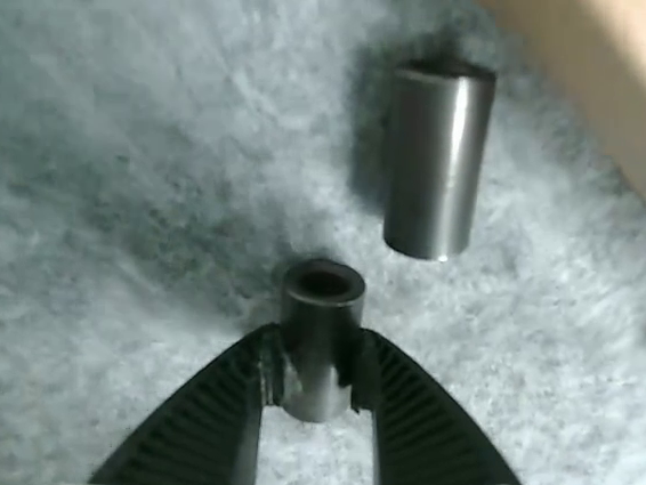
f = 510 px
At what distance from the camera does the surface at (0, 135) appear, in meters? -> 0.106
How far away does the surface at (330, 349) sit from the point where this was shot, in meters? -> 0.106
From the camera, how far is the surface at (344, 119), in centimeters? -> 10.1
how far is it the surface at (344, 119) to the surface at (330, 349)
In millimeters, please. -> 47
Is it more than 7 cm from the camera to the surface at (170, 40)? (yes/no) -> yes
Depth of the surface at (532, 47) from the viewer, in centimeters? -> 8.9
